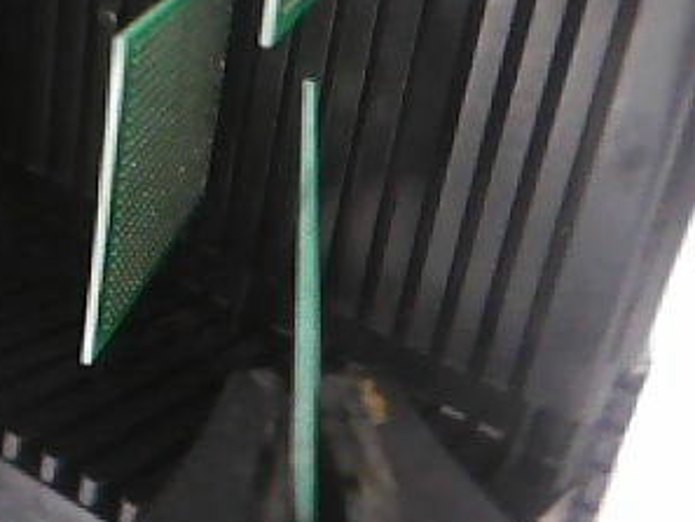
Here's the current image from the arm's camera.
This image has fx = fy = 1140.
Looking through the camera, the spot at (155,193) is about 21.6 centimetres away.
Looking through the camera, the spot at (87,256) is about 27.7 centimetres away.
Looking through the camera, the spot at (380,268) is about 24.9 centimetres away.
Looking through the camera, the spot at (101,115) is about 27.3 centimetres away.
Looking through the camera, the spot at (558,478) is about 24.3 centimetres away.
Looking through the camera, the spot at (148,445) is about 21.9 centimetres away.
